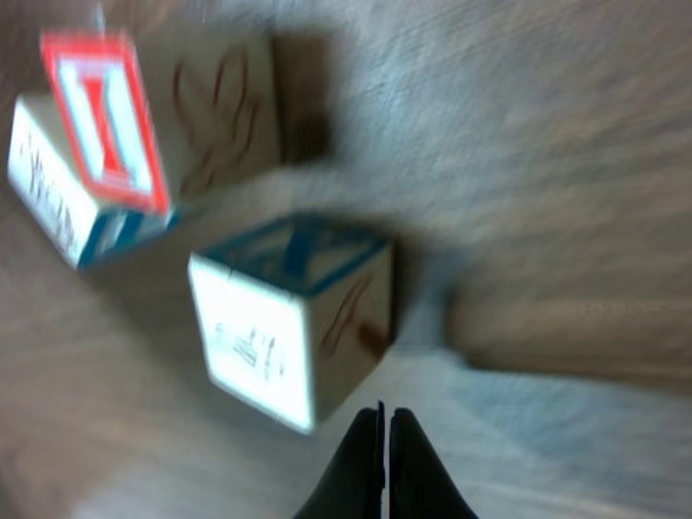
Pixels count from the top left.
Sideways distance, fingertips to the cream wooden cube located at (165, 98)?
left: 1.5 inches
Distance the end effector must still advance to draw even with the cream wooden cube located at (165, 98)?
0.4 inches
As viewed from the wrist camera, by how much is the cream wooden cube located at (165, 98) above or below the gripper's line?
up: 2.5 inches
